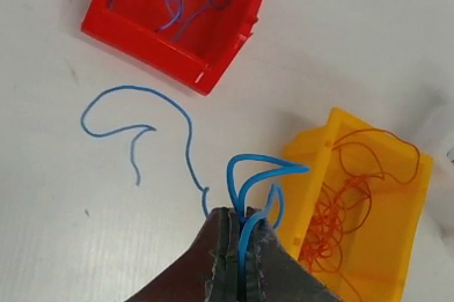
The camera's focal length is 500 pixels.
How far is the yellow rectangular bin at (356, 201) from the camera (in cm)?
46.3
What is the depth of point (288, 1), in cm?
52.5
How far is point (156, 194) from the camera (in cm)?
44.5
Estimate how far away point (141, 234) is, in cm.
43.6
